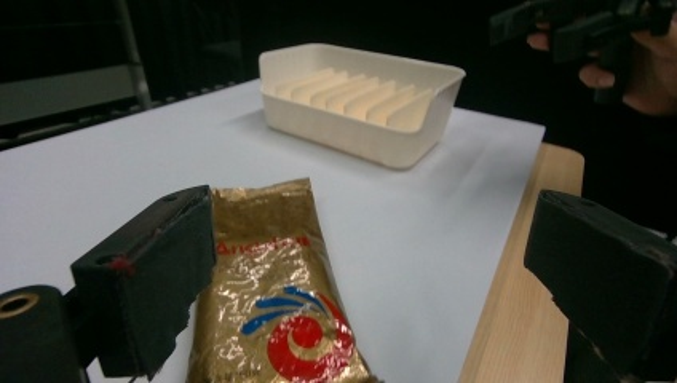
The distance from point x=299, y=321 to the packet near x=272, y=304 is 1.9cm.
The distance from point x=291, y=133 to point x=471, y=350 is 32.3cm.
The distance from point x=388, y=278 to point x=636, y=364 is 19.5cm.
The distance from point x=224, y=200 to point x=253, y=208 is 2.6cm.
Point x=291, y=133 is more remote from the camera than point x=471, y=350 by 23.2cm.
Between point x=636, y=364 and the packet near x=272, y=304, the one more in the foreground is point x=636, y=364.
